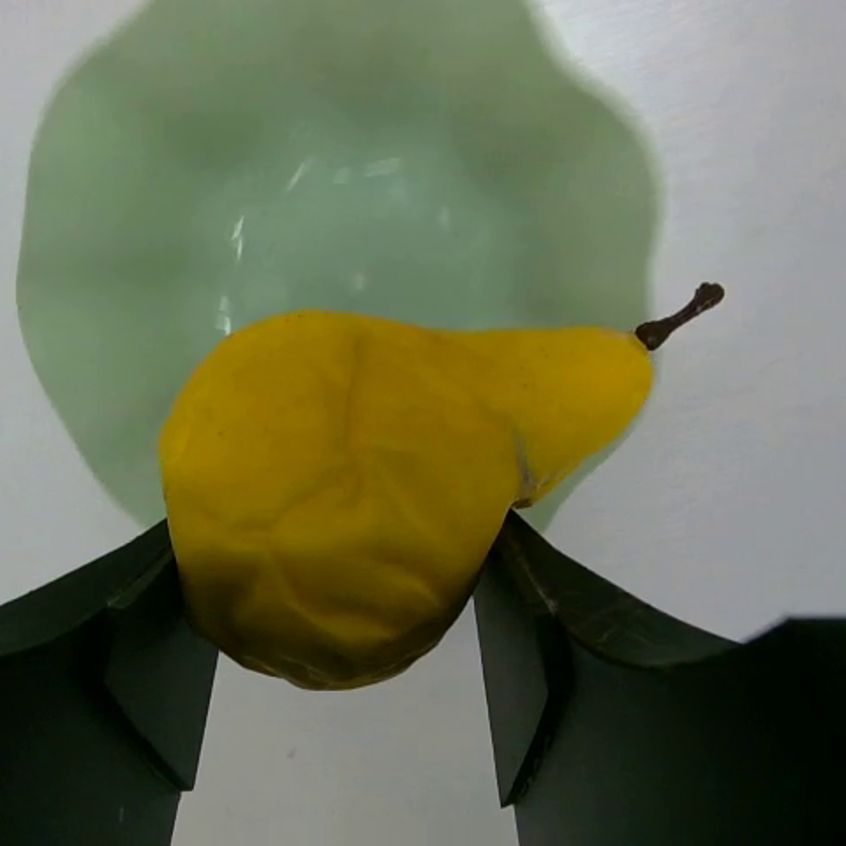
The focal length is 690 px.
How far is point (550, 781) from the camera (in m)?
0.078
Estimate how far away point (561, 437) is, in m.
0.119
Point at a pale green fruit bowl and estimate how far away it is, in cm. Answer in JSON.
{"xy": [245, 159], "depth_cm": 26.7}
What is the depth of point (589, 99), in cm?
21.7
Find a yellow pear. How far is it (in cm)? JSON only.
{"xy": [348, 457], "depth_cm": 9.7}
